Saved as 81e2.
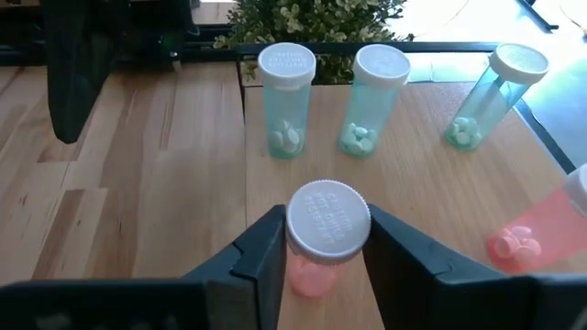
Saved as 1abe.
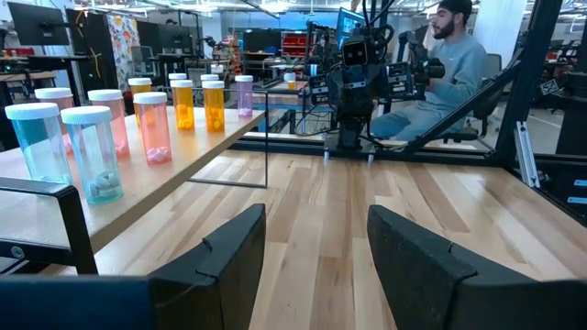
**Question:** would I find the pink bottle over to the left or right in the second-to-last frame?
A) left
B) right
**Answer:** B)

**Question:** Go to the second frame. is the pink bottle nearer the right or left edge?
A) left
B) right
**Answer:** A)

